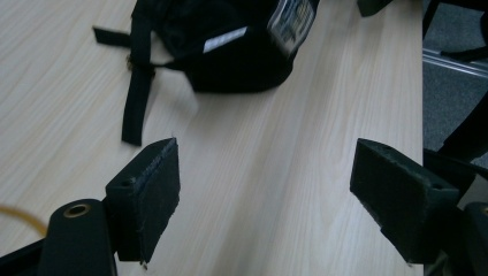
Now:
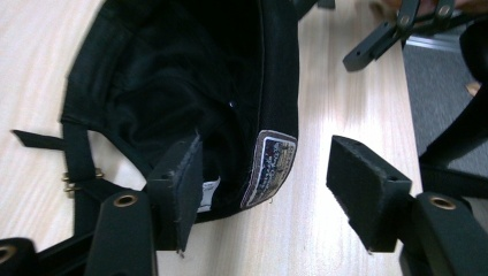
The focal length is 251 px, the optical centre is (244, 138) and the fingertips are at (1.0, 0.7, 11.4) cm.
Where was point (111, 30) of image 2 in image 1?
out of view
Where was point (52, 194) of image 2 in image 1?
[113, 76]
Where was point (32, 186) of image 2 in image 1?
[99, 69]
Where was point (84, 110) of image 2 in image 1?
[150, 16]
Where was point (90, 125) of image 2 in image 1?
[153, 27]
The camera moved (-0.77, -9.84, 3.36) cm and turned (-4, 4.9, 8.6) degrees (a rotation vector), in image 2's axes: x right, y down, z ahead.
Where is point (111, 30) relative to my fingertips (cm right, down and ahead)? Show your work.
Match in image 1: out of view, so can't triangulate
Estimated depth ≈ 18.6 cm
Right of the camera ≈ -10.0 cm
Down from the camera ≈ -8.1 cm
From the fingertips = (right, down, depth) − fingertips = (-10.0, -8.1, 18.6) − (1.0, 0.7, 11.4) = (-11.0, -8.8, 7.2) cm
Would the fingertips close on that exact spot? no
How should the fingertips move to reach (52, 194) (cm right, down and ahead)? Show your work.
Match in image 1: (113, 76)
Lens distortion: small
Without the rotation = (113, 76) rotated by (4, -4.9, -8.6) degrees = (72, 77)
Parallax in y = 77 − 194 = -117 px
Pixels from centre = 77 − 138 = -61 px
Depth = (focal length × move down − pixels from centre × move ahead) ÷ parallax = (251 × (-9.84) − (-61) × 3.36) ÷ (-117) = (-2469.84 − (-204.96)) ÷ (-117) = -2264.88 ÷ (-117) = 19.4 cm
Right of the camera ≈ -15.0 cm
Down from the camera ≈ 4.4 cm
From the fingertips = (right, down, depth) − fingertips = (-15.0, 4.4, 19.4) − (1.0, 0.7, 11.4) = (-16.0, 3.7, 8.0) cm
Would the fingertips close on that exact spot? no
